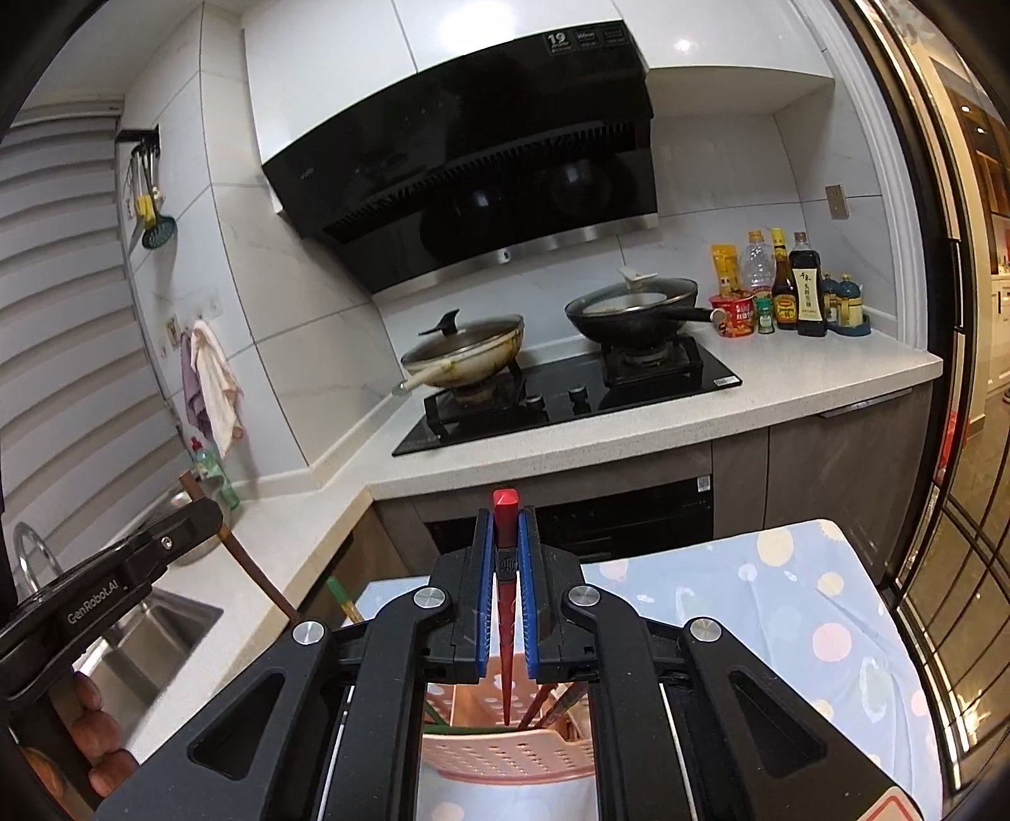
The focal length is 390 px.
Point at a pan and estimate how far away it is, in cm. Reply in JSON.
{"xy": [468, 354], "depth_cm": 83.5}
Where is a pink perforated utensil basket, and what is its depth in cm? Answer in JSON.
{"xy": [531, 756], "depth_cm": 20.2}
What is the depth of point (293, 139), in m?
0.64
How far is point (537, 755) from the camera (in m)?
0.20
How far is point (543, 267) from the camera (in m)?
1.08
